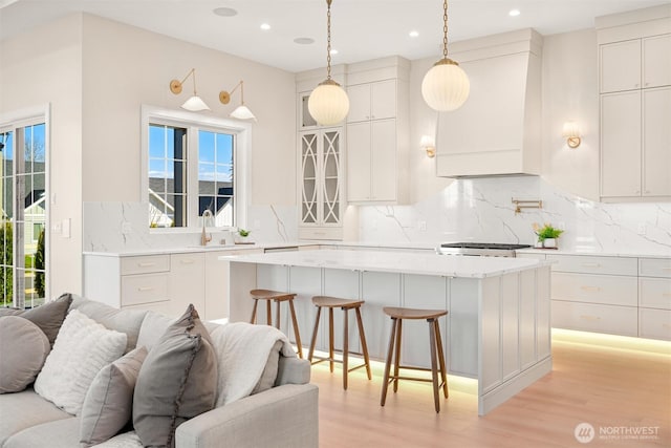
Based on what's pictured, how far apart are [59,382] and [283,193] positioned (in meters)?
5.16

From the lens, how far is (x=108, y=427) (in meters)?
2.04

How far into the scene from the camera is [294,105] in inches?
300

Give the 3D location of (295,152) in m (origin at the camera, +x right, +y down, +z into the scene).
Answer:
(-0.52, -0.92, 7.66)

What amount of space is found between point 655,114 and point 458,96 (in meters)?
2.64

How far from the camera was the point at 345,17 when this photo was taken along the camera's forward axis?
557 centimetres

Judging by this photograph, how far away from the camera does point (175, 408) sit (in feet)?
6.48

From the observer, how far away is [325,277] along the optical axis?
15.2 ft

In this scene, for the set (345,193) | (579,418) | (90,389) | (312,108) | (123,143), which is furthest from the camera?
(345,193)

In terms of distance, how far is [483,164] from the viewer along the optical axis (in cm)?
608

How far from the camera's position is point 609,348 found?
205 inches

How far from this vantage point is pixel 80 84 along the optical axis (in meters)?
5.32

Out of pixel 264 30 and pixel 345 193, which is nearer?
pixel 264 30

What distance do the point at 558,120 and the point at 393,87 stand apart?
1.88m

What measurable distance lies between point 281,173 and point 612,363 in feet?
14.3

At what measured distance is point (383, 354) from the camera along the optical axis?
4301 millimetres

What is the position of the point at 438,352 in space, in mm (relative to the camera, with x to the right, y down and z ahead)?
(659, 816, 3771)

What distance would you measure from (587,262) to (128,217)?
432 cm

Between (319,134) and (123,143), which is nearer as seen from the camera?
(123,143)

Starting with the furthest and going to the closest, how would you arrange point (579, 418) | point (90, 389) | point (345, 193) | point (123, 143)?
1. point (345, 193)
2. point (123, 143)
3. point (579, 418)
4. point (90, 389)

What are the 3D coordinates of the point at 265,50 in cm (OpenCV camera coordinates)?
(-78, -193, 661)

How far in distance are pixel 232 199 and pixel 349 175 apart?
1.46 m

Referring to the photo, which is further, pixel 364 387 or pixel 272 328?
pixel 364 387
